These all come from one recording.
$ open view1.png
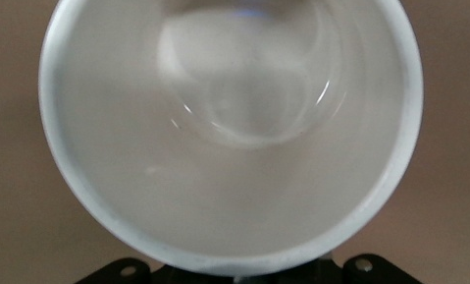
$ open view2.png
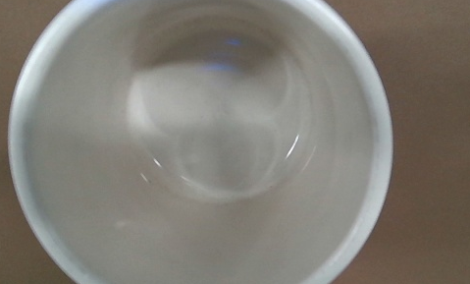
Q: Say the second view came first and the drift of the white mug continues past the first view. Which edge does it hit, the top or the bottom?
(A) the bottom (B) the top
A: B
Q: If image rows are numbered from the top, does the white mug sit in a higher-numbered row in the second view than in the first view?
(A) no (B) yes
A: B
